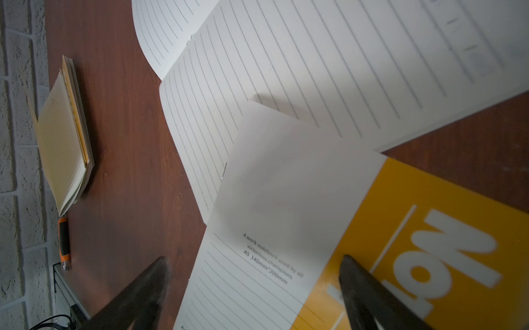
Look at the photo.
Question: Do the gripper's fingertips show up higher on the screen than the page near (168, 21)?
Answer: no

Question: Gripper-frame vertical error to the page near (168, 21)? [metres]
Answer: 0.119m up

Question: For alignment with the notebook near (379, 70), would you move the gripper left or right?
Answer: right

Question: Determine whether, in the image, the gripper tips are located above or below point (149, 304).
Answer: above

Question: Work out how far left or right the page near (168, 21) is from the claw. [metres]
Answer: 0.079m to the left

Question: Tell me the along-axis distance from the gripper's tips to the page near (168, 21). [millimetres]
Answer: 131mm

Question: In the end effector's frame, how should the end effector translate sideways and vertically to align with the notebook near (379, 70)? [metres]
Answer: 0.054m to the right, 0.085m up

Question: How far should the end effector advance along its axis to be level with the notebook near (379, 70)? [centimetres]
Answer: 3.0cm

